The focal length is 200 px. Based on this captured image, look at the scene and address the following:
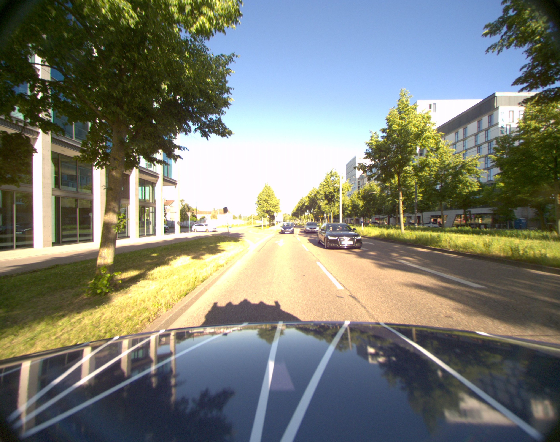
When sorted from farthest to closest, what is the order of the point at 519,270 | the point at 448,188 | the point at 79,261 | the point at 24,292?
the point at 448,188 → the point at 79,261 → the point at 519,270 → the point at 24,292

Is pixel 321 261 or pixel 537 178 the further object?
pixel 537 178

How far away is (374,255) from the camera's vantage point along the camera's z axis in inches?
376

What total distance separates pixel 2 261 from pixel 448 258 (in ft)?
63.3

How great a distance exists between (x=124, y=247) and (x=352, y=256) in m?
14.6

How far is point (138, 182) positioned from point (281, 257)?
742 inches

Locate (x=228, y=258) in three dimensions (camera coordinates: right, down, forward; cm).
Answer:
(-223, 148, 828)

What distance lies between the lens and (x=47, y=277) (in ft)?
19.6

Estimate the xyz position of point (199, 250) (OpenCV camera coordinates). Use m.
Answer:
(-4.51, 1.51, 10.82)

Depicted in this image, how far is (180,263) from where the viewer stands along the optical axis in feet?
24.8

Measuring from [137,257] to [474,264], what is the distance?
45.5 ft

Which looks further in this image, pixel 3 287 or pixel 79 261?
pixel 79 261

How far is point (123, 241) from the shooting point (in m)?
16.9

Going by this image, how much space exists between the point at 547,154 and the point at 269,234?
23.4m

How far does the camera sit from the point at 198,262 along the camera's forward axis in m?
7.69

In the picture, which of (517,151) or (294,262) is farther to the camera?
(517,151)

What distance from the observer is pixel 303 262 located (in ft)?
26.4

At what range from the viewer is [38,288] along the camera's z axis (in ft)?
16.2

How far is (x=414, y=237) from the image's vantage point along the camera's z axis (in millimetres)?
14282

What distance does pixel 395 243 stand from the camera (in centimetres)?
1294

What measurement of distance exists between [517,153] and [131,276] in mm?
26298

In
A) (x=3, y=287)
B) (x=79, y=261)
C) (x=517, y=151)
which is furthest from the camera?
(x=517, y=151)

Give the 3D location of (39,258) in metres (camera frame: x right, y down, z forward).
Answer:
(-11.23, 1.66, 9.13)
